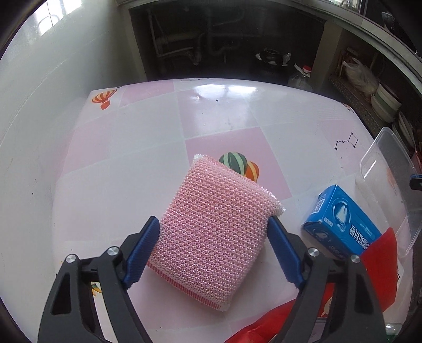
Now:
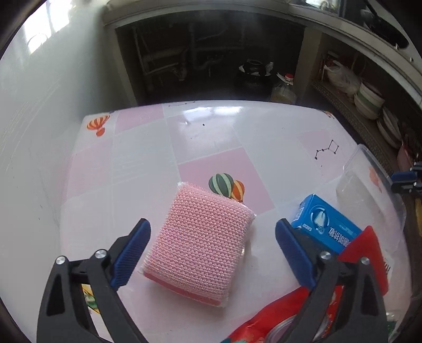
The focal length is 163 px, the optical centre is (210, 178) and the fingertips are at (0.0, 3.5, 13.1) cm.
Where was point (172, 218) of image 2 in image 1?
[180, 200]
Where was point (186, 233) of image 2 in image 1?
[194, 222]
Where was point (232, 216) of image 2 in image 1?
[252, 203]
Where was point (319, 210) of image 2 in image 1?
[342, 204]
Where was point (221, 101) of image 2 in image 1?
[237, 80]
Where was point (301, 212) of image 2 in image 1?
[322, 204]
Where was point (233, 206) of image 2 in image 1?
[254, 191]
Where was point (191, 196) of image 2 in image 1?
[207, 175]
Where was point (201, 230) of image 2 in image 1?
[213, 221]
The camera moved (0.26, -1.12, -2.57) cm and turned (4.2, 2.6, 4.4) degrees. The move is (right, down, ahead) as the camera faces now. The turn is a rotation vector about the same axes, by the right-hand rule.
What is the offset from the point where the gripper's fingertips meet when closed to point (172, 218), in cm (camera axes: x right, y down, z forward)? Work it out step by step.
Match in image 1: (180, 200)
Lens distortion: small
Corrected for the turn = (180, 200) rotated by (-4.2, -2.6, -4.4) degrees = (174, 215)
Parallax in y = 215 - 218 = -3 px, too small to triangulate
Depth by eye ≈ 14.3 cm
Right of the camera ≈ -3.5 cm
Down from the camera ≈ 3.7 cm
Offset = (right, down, depth) - fingertips = (-3.5, 3.7, 14.3) - (0.0, 3.5, 13.1) = (-3.5, 0.2, 1.2) cm
Between the fingers? maybe
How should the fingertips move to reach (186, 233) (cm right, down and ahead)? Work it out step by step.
Match in image 1: (194, 222)
Lens distortion: small
Corrected for the turn = (194, 222) rotated by (-4.2, -2.6, -4.4) degrees = (190, 237)
Parallax in x = 190 - 186 = 4 px, too small to triangulate
Depth by eye ≈ 13.6 cm
Right of the camera ≈ -2.1 cm
Down from the camera ≈ 4.9 cm
Offset = (right, down, depth) - fingertips = (-2.1, 4.9, 13.6) - (0.0, 3.5, 13.1) = (-2.1, 1.4, 0.5) cm
Between the fingers? maybe
